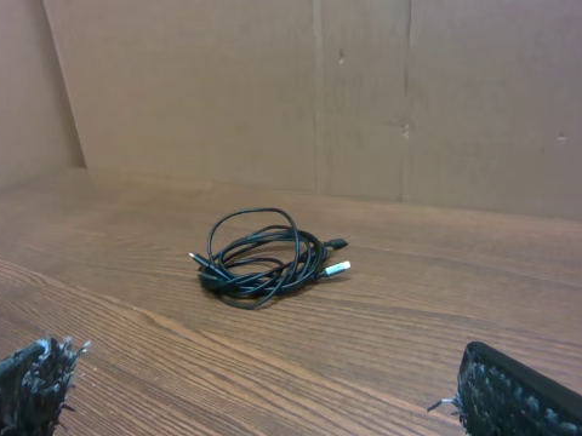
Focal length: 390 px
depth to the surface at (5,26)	86.0 cm
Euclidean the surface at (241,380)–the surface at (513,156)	46.3 cm
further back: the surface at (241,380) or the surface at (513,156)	the surface at (513,156)
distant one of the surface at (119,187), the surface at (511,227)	the surface at (119,187)
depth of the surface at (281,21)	62.1 cm
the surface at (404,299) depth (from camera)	41.8 cm
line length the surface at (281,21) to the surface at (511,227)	45.7 cm
